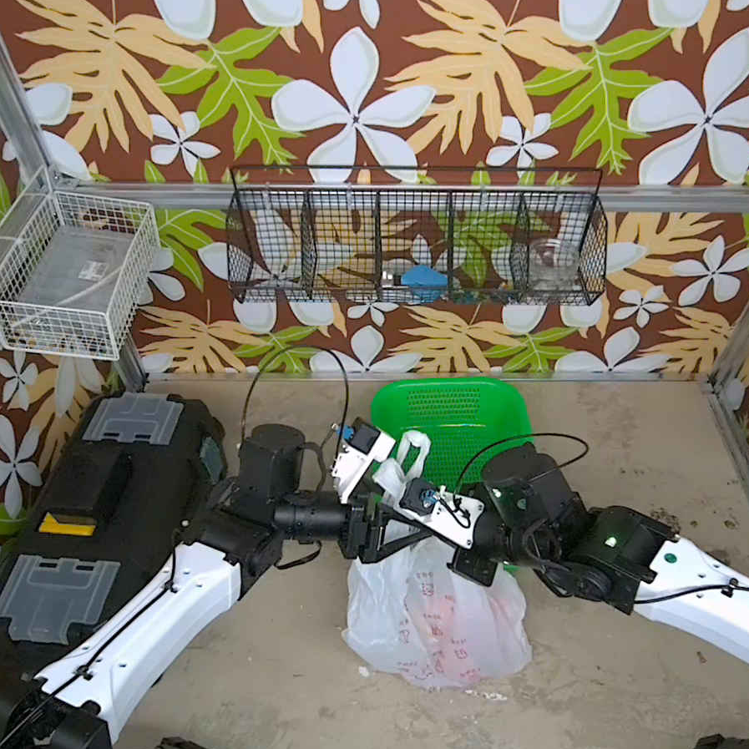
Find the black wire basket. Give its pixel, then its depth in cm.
(358, 235), 100.1 cm
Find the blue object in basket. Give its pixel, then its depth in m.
(425, 281), 0.968 m
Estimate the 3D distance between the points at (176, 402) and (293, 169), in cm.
40.0
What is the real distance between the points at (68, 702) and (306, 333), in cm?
85.8
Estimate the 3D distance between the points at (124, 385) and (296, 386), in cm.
35.0
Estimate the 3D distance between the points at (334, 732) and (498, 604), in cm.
28.1
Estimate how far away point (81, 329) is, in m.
0.790
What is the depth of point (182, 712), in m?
0.838
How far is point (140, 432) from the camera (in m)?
0.910
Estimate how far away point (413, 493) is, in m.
0.618
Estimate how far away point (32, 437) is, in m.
0.928
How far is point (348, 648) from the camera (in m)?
0.743
